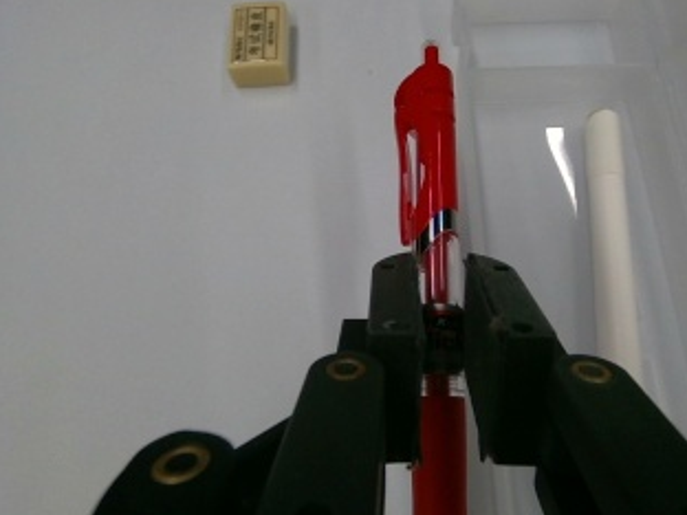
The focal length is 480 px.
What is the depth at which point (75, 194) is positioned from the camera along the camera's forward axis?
19.3 cm

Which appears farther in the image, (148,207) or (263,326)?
(148,207)

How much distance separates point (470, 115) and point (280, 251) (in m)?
0.091

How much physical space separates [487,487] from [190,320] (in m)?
0.111

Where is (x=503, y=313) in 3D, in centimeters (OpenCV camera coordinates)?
(2.4, 0.8, 7.0)

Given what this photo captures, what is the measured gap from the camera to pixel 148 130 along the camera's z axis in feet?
0.654

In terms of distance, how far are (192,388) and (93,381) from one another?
0.111 ft

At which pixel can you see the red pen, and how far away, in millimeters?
(428, 159), 98 millimeters

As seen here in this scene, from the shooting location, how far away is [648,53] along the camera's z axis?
188 millimetres

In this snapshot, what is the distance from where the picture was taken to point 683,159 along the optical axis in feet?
0.558

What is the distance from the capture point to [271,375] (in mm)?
162

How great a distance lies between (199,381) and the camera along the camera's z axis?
0.538 feet

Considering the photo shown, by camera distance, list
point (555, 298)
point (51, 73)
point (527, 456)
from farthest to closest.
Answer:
point (51, 73), point (555, 298), point (527, 456)

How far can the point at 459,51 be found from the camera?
0.197 meters

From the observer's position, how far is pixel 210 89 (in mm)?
203

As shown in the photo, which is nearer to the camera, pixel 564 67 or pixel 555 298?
pixel 555 298

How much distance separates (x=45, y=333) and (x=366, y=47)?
6.44 inches

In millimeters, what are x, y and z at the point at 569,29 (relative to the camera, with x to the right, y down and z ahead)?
(97, -98, 195)
